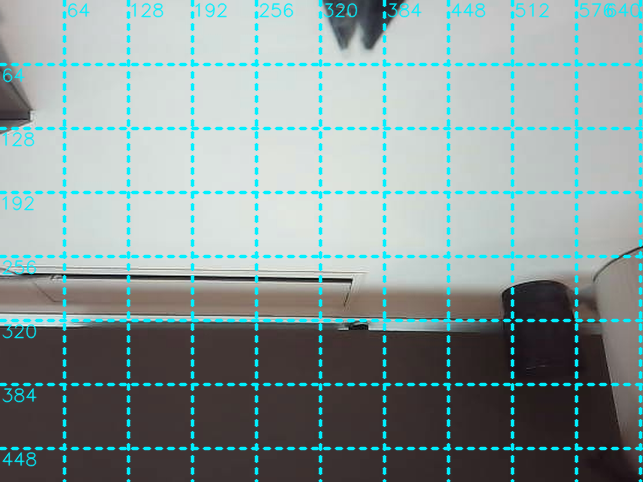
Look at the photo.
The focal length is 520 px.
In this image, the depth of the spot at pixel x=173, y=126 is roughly 35.6 centimetres.
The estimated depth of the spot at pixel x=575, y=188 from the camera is 43.4 centimetres.
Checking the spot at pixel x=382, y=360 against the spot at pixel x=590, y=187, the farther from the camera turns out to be the spot at pixel x=382, y=360.
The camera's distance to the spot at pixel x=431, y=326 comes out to 71.2 centimetres.
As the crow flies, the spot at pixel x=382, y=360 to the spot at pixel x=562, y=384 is 22.8 centimetres.
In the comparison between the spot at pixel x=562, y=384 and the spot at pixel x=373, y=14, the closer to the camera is the spot at pixel x=373, y=14.
